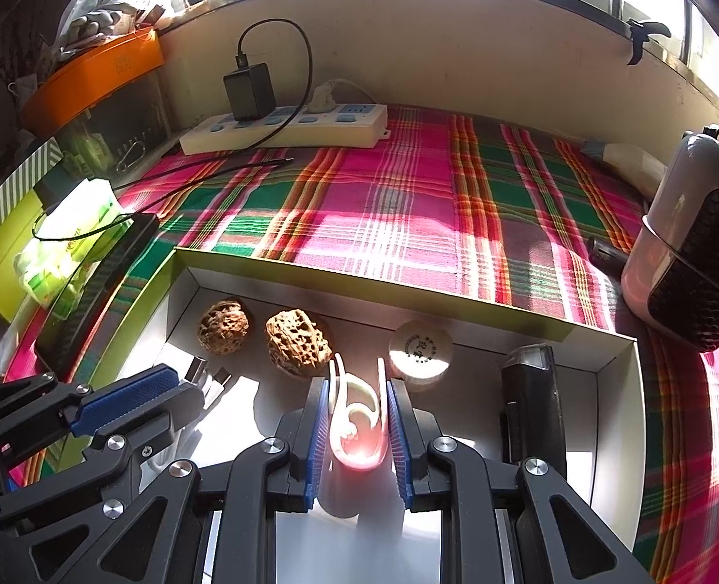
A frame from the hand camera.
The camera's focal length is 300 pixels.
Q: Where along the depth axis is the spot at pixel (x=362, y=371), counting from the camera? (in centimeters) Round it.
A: 13 centimeters, roughly.
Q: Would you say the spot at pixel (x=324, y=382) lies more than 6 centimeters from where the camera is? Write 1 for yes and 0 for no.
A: 1
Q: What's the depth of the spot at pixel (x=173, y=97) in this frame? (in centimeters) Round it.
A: 36 centimeters.
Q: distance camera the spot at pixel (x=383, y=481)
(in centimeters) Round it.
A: Roughly 10 centimeters from the viewpoint.
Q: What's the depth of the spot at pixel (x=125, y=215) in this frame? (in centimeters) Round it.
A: It's 23 centimeters away.
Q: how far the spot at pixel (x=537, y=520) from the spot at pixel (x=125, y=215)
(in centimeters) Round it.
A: That's roughly 35 centimeters.
